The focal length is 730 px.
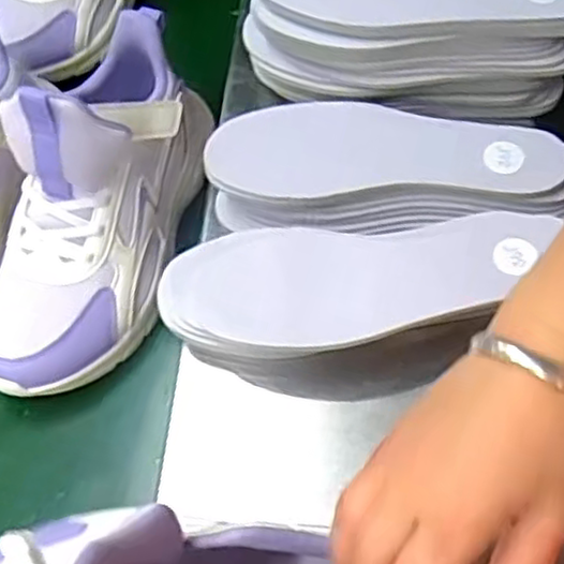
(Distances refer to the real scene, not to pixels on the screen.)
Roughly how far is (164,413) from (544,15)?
14.07 inches

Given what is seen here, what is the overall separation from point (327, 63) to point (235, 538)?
0.325 meters

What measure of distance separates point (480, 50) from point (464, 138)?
0.062 meters

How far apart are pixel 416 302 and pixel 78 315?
211 millimetres

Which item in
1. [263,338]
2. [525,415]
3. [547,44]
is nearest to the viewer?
[525,415]

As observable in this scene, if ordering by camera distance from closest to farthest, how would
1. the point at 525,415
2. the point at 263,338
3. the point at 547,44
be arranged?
the point at 525,415 → the point at 263,338 → the point at 547,44

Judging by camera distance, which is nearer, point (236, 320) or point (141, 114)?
point (236, 320)

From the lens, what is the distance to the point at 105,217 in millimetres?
473

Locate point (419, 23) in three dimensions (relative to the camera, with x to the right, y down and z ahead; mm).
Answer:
(91, -169, 466)

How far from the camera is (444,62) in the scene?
19.21 inches

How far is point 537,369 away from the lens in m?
0.258

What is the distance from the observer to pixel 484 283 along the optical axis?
16.75 inches

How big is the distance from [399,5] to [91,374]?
12.18 inches

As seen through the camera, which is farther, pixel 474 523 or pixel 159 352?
pixel 159 352

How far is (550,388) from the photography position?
253 millimetres

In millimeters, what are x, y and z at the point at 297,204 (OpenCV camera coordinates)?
(12, -51, 476)

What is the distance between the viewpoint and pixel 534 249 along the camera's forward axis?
0.431 metres

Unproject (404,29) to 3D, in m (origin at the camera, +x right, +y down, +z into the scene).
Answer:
(0.081, -0.166, 0.470)

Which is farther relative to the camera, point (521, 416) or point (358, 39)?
point (358, 39)

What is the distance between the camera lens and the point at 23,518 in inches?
18.08

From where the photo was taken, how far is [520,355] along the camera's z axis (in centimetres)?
26.2

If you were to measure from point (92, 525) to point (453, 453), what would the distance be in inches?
8.20

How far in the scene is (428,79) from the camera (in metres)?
0.499
